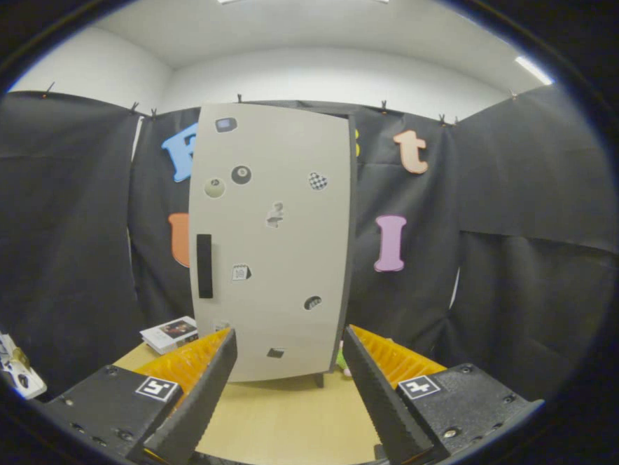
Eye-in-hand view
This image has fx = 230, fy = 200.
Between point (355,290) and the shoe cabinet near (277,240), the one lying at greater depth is point (355,290).
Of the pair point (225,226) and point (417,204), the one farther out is point (417,204).
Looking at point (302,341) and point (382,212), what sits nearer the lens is point (302,341).
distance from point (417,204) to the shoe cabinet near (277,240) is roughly 87.9 centimetres
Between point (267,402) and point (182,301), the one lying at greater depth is point (182,301).
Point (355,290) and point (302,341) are 62.1 centimetres apart.
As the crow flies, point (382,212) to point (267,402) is 104.6 centimetres.
